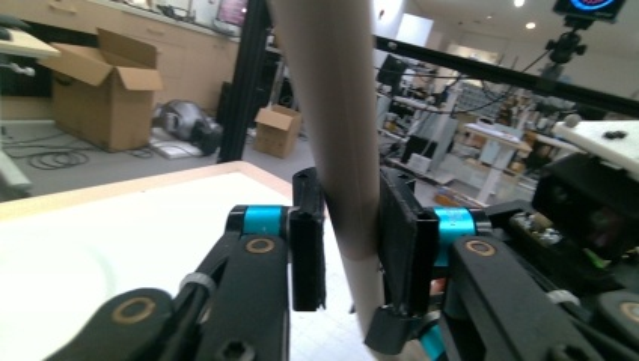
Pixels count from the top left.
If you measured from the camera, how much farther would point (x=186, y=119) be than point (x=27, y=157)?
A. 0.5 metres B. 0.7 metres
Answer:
B
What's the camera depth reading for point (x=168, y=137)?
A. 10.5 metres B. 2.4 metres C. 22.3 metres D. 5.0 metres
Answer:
B
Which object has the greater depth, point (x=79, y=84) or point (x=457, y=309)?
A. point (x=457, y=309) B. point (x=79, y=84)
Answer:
B
